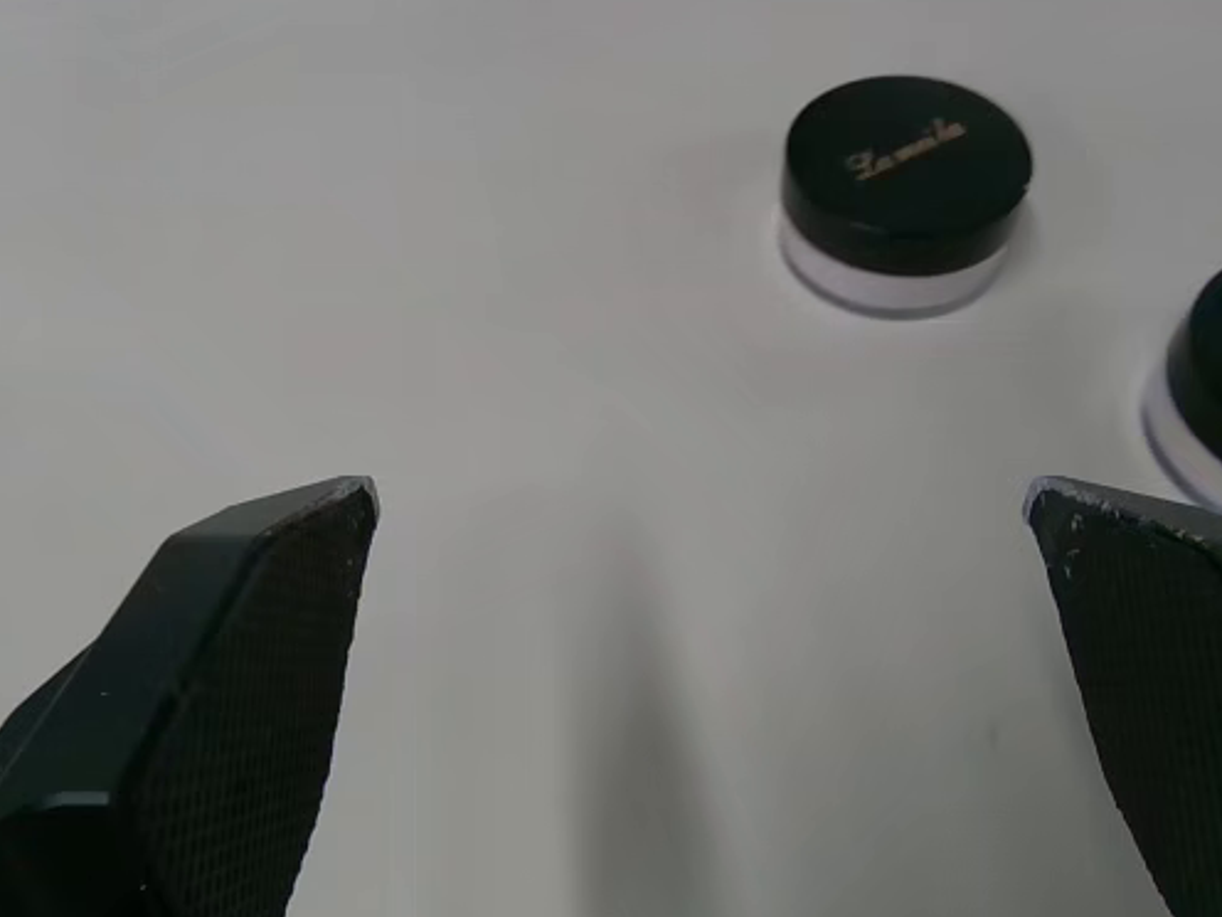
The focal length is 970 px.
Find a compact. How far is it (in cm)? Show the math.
Position in the image: (905, 171)
Opposite edges: (782, 180), (1014, 209)
Size in pixels = √((1014 − 782)² + (209 − 180)²) = 234 px
Actual size ≈ 4.7 cm
Distance from the camera = focal length × actual size / size in pixels = 970 × 4.7 / 234 = 19.5 cm
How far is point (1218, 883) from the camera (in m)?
0.069
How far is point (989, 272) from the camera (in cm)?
20.2
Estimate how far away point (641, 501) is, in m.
0.189
